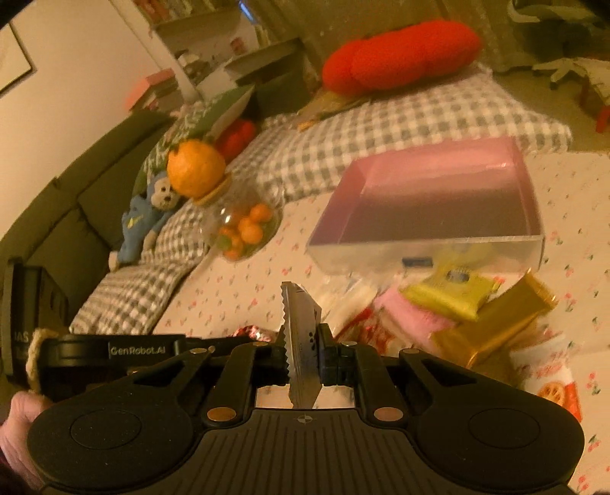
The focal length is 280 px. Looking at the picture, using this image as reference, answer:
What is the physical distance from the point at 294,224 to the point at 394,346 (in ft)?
1.018

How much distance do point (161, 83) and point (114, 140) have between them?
1.230 ft

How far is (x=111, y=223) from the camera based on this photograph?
2.718 feet

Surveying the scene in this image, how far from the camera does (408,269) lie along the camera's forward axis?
284mm

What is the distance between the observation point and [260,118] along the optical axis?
0.893 metres

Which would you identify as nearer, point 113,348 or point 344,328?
point 113,348

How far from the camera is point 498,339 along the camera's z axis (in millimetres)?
165

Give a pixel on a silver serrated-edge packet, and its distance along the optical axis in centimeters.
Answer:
(300,331), 10.3 centimeters

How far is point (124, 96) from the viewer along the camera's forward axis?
3.614 feet

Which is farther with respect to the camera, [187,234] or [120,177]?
[120,177]

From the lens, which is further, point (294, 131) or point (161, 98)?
point (161, 98)

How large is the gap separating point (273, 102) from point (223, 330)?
2.586 feet

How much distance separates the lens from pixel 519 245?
19.5cm

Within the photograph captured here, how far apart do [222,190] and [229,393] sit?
1.398 feet

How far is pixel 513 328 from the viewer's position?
163mm

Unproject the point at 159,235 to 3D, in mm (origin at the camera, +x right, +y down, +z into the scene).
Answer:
(-392, -71, 690)

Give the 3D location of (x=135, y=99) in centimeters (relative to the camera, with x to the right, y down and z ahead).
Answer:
(-83.6, -79.8, 104.2)

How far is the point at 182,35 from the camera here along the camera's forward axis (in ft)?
4.153
